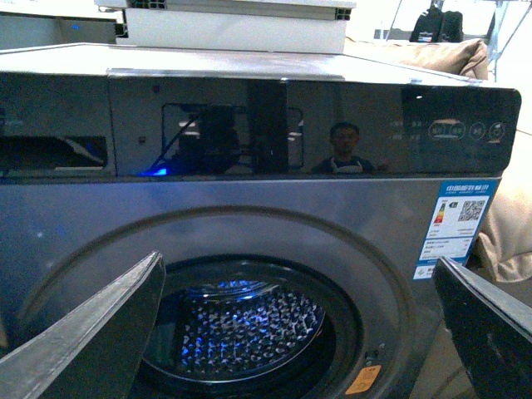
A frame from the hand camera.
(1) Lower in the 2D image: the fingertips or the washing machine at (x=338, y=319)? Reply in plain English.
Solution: In the 2D image, the washing machine at (x=338, y=319) appears lower than the fingertips.
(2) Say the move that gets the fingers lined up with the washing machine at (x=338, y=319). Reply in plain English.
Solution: In its own frame, the gripper should go toward the washing machine by 8.4 cm to the right and 27.2 cm down.
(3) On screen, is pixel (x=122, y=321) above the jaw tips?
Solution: No.
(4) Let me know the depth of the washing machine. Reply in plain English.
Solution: The range from the camera to the washing machine is 42.3 cm.
